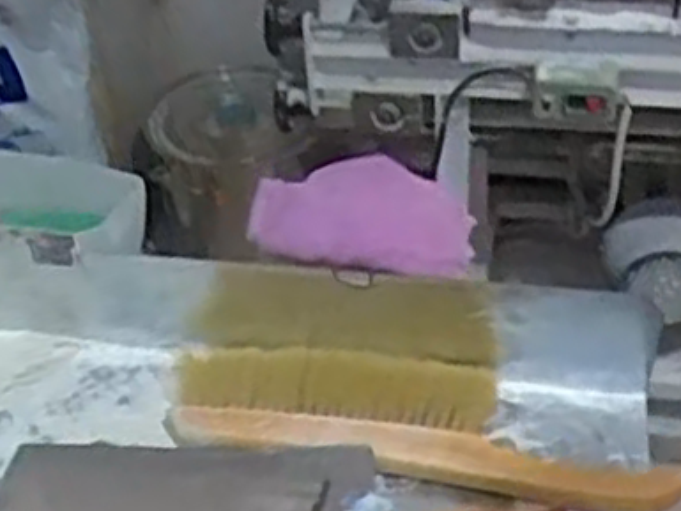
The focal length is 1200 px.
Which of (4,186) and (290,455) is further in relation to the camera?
(4,186)

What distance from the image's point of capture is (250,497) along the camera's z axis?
754mm

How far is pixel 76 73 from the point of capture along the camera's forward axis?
215.2 centimetres

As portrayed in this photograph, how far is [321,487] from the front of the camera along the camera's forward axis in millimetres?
756

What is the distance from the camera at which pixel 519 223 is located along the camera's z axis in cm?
234.6

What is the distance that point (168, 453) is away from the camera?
788 millimetres

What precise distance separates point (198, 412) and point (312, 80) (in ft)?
3.116

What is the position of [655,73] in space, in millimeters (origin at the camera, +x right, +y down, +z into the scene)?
(417, -240, 1580)

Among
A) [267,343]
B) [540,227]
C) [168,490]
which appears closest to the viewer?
[168,490]

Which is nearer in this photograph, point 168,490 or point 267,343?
point 168,490

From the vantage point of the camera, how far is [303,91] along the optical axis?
1732 mm

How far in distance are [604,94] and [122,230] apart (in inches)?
35.25

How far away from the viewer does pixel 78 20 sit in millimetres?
2085

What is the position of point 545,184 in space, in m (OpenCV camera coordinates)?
(0.404, -0.138, 2.343)

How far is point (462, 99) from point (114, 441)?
3.229 ft

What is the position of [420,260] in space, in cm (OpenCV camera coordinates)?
(5.6, 0.4, 82.4)

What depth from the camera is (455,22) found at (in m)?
1.632

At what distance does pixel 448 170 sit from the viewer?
1.689m

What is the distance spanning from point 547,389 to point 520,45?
84.8 centimetres

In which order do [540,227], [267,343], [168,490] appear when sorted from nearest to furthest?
1. [168,490]
2. [267,343]
3. [540,227]

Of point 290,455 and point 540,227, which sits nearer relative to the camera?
point 290,455

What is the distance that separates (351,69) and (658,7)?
419 mm

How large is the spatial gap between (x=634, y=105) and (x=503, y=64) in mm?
184
